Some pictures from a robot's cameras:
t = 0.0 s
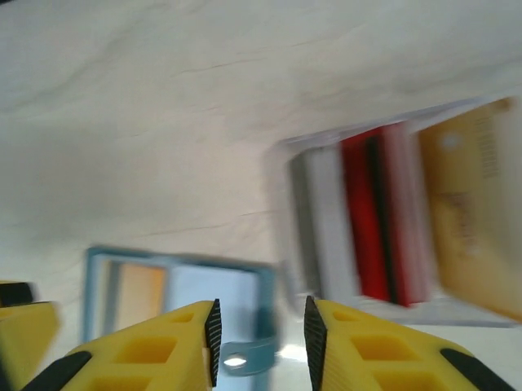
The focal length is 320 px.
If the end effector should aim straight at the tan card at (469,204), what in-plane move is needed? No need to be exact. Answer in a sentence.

Shift it 91 mm right and 8 mm up.

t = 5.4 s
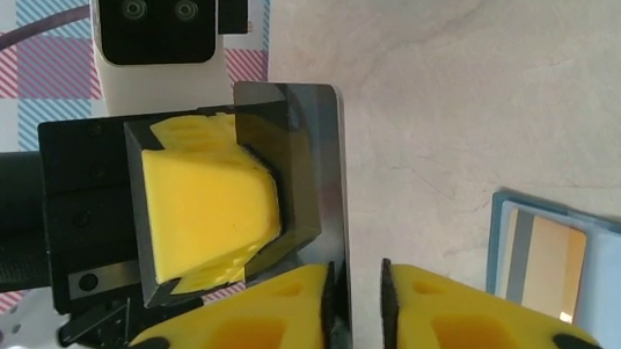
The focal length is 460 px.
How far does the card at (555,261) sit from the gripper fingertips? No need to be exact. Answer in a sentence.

That's about 245 mm.

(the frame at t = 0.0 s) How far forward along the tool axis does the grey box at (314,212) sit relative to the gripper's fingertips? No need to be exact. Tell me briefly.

Close to 126 mm.

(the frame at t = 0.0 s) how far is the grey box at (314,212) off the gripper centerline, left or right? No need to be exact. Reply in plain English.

37 mm right to line up with the grey box at (314,212).

